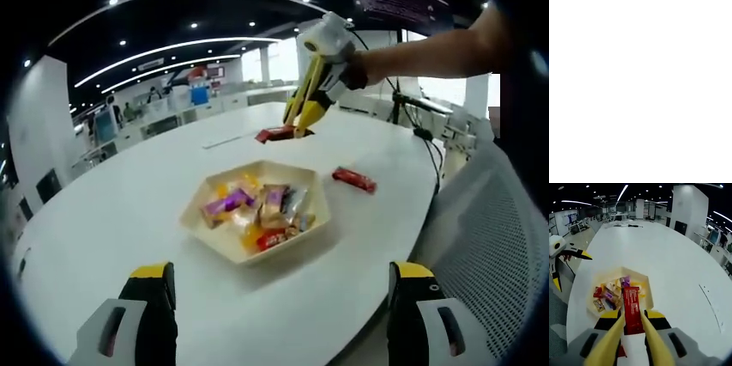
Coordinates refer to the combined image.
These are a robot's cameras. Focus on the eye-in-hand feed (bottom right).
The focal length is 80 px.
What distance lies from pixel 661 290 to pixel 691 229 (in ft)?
9.22

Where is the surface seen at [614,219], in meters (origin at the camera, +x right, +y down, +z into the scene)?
(-1.593, -3.610, 4.172)

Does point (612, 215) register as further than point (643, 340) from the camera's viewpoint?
Yes

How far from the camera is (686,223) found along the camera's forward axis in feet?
6.38

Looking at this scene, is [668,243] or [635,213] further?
[635,213]

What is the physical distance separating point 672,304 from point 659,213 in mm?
6190

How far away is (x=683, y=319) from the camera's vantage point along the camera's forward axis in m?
0.21

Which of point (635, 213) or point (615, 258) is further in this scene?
point (635, 213)

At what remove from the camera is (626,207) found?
427.7cm

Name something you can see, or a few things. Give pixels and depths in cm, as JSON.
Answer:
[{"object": "red snack bar", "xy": [632, 309], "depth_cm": 13.0}, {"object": "container", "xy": [646, 284], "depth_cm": 26.7}]

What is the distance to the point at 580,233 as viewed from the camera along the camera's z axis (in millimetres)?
3551

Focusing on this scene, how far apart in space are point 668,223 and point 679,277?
3520mm

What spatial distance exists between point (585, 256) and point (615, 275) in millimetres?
141

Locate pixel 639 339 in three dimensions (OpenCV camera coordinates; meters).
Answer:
(0.002, 0.176, 0.164)

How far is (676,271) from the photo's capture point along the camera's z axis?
37.1 cm

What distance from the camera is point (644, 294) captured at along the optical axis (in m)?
0.25

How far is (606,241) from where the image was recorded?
568 millimetres

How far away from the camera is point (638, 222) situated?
129.7 centimetres
